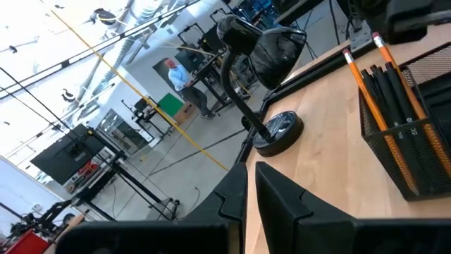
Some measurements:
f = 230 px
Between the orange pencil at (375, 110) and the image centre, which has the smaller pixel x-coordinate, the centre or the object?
the centre
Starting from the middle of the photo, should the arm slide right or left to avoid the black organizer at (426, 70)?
left
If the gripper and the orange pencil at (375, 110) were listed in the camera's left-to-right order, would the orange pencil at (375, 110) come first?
no
